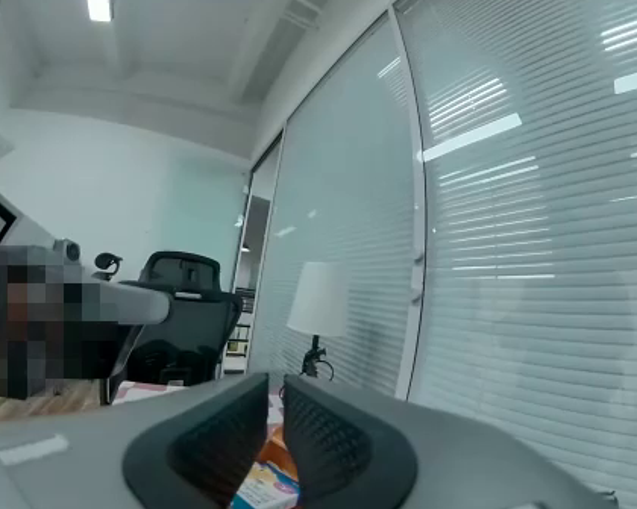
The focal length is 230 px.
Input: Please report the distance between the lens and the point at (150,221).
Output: 182.7 cm
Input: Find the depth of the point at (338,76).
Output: 107.9 cm
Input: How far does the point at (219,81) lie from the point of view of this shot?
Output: 219.3 cm
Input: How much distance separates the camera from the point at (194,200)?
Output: 204.1 cm
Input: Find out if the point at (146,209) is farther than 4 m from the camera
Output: no
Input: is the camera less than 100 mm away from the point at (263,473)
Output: no
